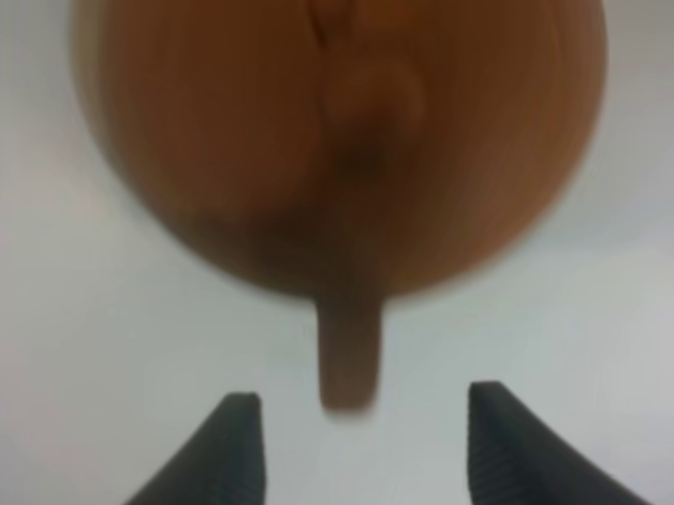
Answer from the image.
<question>Which of these is closer to the viewer: the point at (633, 471) or the point at (470, 240)?</question>
<answer>From the camera's viewpoint, the closer of the point at (633, 471) and the point at (470, 240) is the point at (470, 240).</answer>
<question>Is the point at (112, 411) or the point at (571, 35) the nearer one?</question>
<answer>Between the point at (112, 411) and the point at (571, 35), the lens is nearest to the point at (571, 35).</answer>
<question>Can you tell how far the point at (463, 302) is from the camera? Give it in cm. Roughly is fine.</question>
<answer>Measured from the camera, the point at (463, 302) is 18cm away.</answer>
<question>Please verify whether the lens is less than 30cm from the point at (595, 402). Return a boolean.</question>
<answer>True</answer>
<question>How far back from the lens is the point at (531, 271)? Give it in cm. Roughly is fine.</question>
<answer>The camera sees the point at (531, 271) at a depth of 18cm.</answer>
